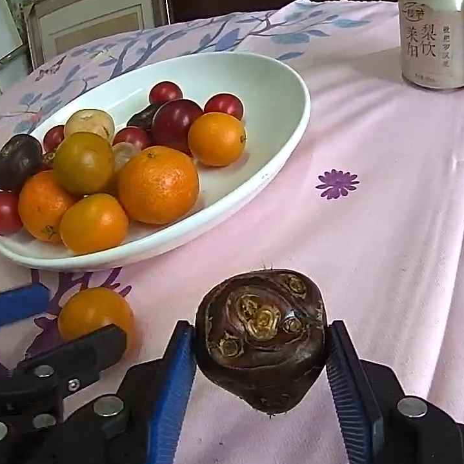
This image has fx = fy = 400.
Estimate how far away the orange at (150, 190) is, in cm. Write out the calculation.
Real size ≈ 4.6 cm
Edge pixels: (124, 208), (193, 163)
Size in pixels = √((193 - 124)² + (208 - 163)²) = 82 px
Distance from the camera = focal length × real size / size in pixels = 400 × 4.6 / 82 = 22.4 cm
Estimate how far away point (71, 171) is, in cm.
20.3
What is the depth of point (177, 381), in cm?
9.4
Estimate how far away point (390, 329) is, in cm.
16.6
